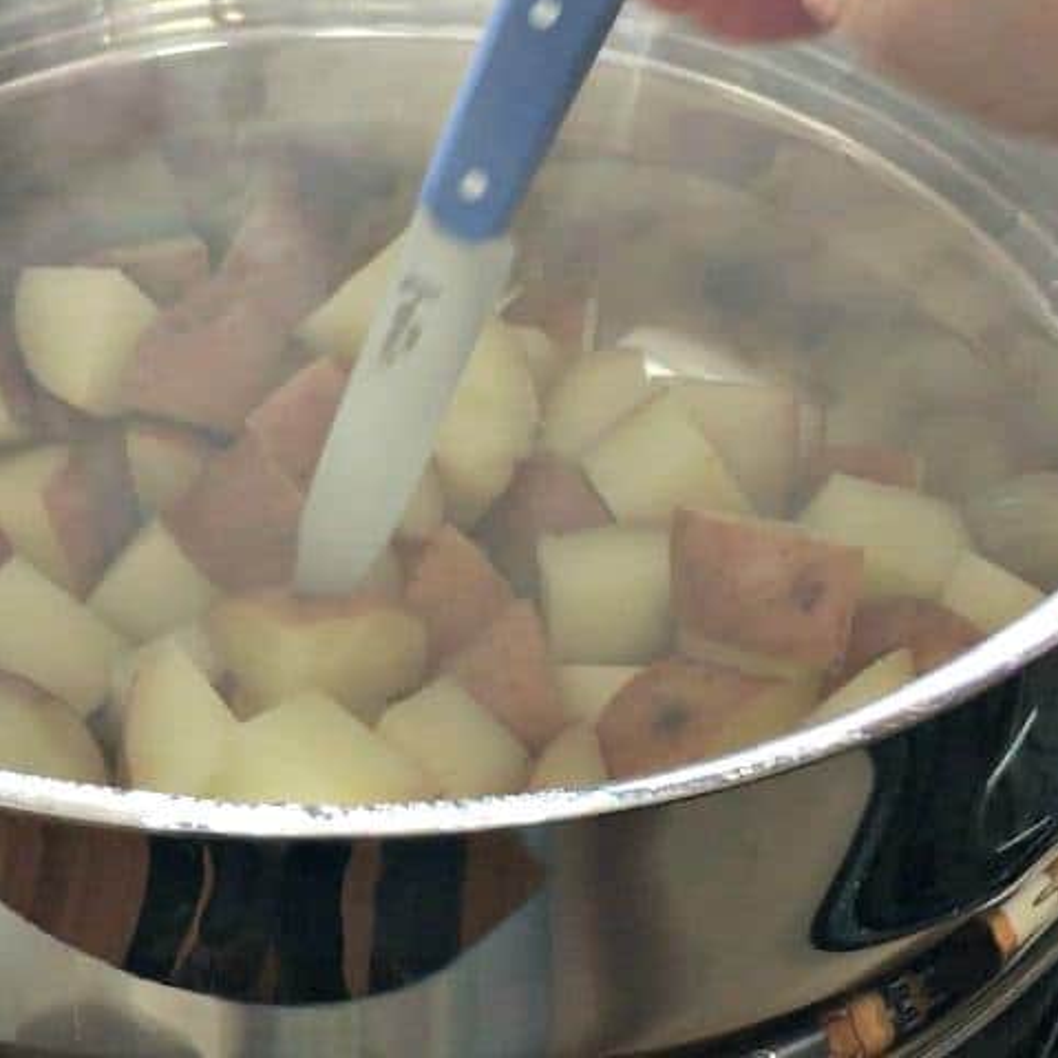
### How far away from the viewer does the diced potato seen at column 235, row 321 sit?
a) 0.929 metres b) 0.541 metres
b) 0.541 metres

### how far the potato chunk seen at column 694, row 716 from the diced potato seen at column 235, row 321
a) 0.065 metres b) 0.128 metres
b) 0.128 metres

### How long do you think the diced potato seen at column 235, row 321 is?
a) 0.100 metres b) 0.046 metres
b) 0.046 metres

